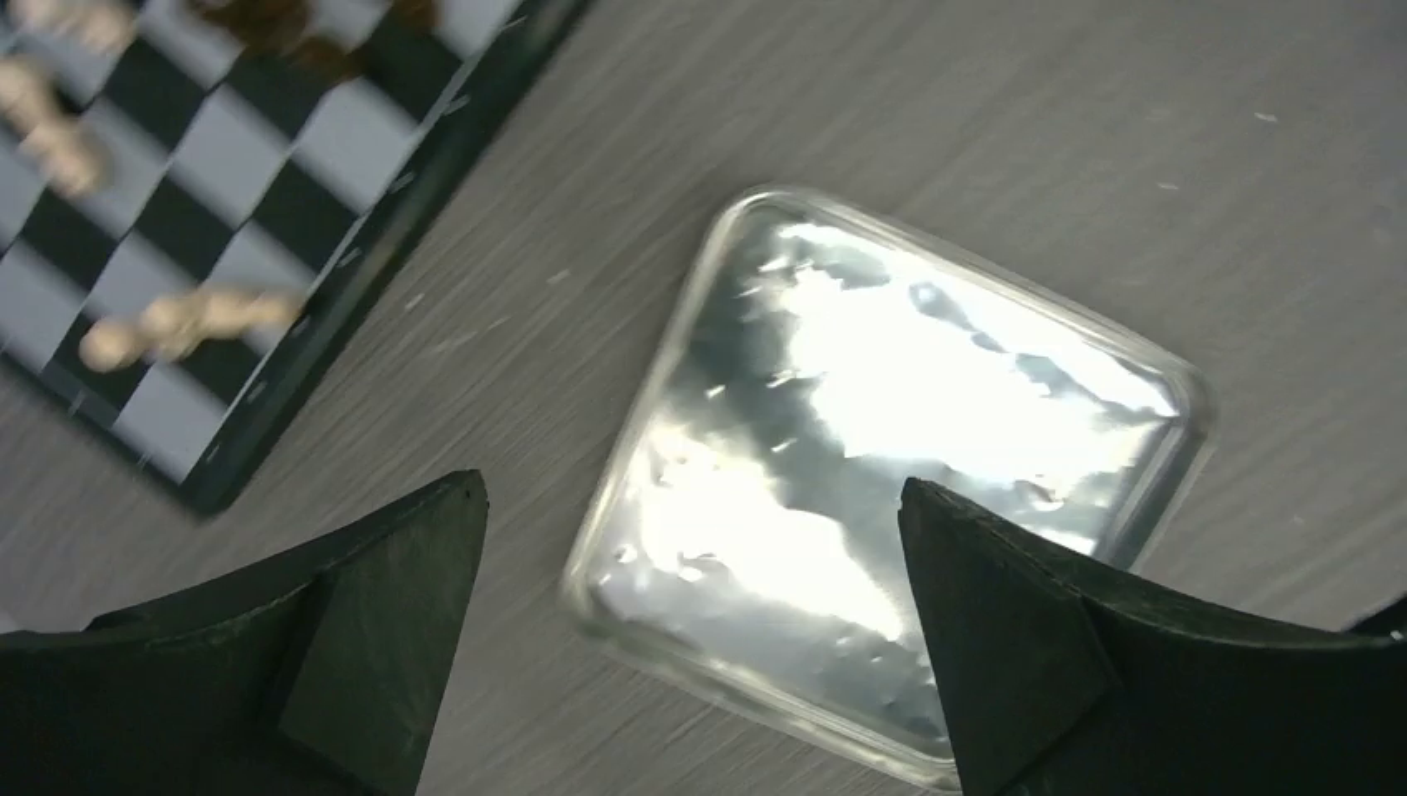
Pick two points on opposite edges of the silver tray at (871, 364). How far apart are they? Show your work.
Real span ≈ 19.5 cm
Edges: (777, 726), (993, 267)
Span in the image = √((993 - 777)² + (726 - 267)²) = 507 px
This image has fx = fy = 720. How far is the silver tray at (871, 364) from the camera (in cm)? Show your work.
Depth = focal length × real span / span in the image = 720 × 19.5 / 507 = 27.7 cm
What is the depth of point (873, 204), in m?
0.246
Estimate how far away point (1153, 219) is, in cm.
24.0
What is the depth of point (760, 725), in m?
0.290
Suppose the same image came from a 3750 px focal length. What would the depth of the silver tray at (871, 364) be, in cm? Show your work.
Depth = focal length × real span / span in the image = 3750 × 19.5 / 507 = 144.2 cm
